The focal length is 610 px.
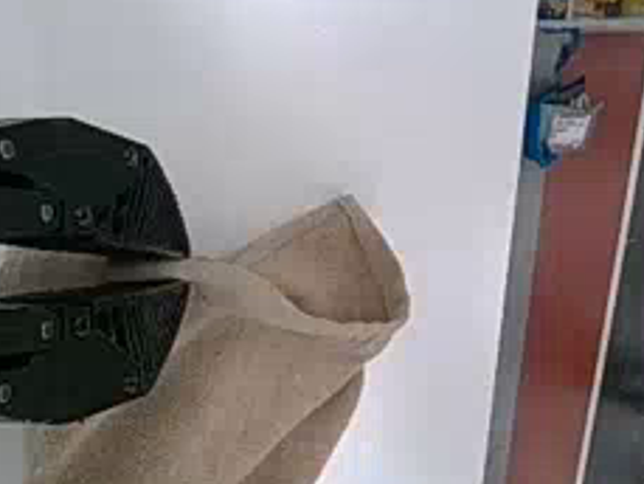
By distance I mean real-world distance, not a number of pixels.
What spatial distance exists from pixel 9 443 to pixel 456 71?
349mm

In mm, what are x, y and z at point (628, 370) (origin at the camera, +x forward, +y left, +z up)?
(3291, -1767, -737)

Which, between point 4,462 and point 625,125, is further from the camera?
point 625,125

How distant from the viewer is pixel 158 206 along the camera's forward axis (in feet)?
0.640

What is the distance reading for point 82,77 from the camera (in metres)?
0.270

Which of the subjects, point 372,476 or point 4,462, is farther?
point 372,476

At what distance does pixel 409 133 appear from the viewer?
0.413 metres

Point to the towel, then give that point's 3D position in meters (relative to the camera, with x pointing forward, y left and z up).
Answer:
(206, 443), at (0.299, 0.055, -0.098)

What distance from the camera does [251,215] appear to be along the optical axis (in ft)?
1.118

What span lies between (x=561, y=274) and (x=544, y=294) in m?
0.141

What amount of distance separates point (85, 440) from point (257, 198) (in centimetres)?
14.6

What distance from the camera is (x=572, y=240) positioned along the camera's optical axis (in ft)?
8.130

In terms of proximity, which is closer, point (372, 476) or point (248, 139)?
point (248, 139)

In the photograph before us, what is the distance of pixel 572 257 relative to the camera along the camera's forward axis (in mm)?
2508

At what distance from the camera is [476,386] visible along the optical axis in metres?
0.548

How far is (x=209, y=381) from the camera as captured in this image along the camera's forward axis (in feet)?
0.984

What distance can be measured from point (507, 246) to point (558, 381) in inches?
95.03

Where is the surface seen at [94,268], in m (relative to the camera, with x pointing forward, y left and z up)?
(0.215, 0.076, -0.009)
